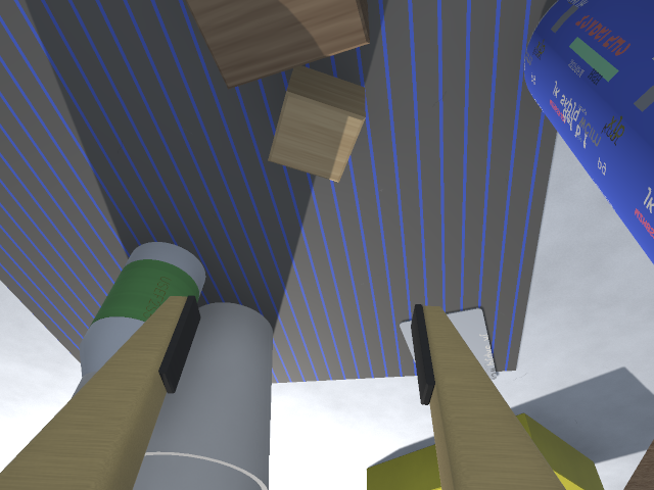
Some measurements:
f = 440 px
Need the closer of the cube at column 318, row 124 and the surface at column 126, row 219 to the camera. Format: JSON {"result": "cube at column 318, row 124"}
How far does the camera sit from the surface at column 503, row 72 in centimeters? Format: JSON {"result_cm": 18.2}
Please compute the straight-line distance between the cup at column 217, row 408 and the bottle at column 138, row 299. Give it in centimeters. Format: JSON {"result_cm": 6.9}
distance the cube at column 318, row 124 and the surface at column 529, row 349
Give it in centimeters. Format: JSON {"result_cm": 23.4}
